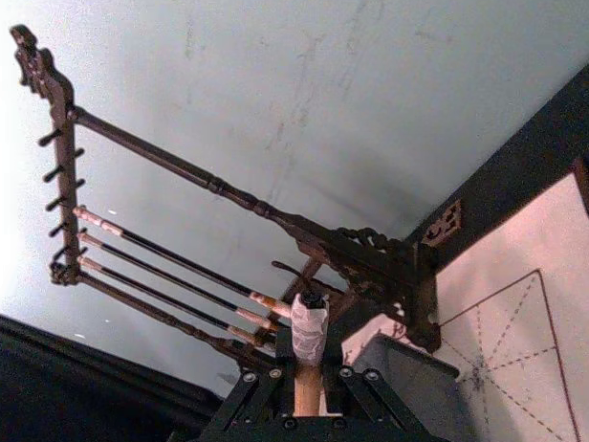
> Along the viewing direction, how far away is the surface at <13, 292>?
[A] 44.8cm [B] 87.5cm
[B] 87.5cm
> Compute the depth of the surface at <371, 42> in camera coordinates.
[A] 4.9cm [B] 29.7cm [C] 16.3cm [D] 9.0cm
[B] 29.7cm
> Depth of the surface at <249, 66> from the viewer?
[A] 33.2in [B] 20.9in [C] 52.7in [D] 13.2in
[D] 13.2in
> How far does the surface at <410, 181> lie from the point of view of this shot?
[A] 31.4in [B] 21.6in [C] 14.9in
[C] 14.9in
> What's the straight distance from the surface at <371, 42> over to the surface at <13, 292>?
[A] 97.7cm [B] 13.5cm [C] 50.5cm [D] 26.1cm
[A] 97.7cm
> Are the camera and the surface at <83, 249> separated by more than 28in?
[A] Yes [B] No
[B] No
